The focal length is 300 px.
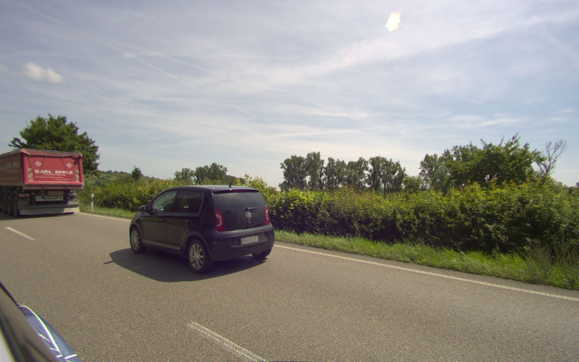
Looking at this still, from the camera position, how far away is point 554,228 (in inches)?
240

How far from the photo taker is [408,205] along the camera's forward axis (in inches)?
337

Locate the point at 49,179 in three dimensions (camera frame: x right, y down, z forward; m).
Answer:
(-10.17, 0.00, 13.02)

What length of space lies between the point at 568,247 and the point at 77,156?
17379mm

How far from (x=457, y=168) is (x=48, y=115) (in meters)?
40.3

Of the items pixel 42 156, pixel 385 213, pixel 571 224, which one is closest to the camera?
pixel 571 224

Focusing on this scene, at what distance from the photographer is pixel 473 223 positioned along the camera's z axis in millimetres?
6732

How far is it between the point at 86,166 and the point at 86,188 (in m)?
1.04

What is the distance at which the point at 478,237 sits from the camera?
6.65 metres

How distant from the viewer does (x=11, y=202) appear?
578 inches

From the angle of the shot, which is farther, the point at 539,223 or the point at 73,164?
the point at 73,164

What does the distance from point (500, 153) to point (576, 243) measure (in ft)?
65.5

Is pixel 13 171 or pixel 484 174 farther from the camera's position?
pixel 484 174

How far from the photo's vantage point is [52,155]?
13271 millimetres

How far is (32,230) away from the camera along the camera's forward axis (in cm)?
1011

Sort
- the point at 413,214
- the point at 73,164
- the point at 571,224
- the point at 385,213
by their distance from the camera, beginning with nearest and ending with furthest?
1. the point at 571,224
2. the point at 413,214
3. the point at 385,213
4. the point at 73,164

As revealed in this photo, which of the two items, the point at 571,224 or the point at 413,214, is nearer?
the point at 571,224

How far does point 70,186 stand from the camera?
13638 millimetres

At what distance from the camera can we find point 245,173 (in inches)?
498

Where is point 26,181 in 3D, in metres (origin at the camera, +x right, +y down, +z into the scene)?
(-11.13, 0.07, 12.92)

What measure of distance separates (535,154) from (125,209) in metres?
29.1

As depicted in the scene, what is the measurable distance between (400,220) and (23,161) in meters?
15.8

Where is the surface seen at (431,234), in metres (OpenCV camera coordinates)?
(3.71, 1.35, 7.63)
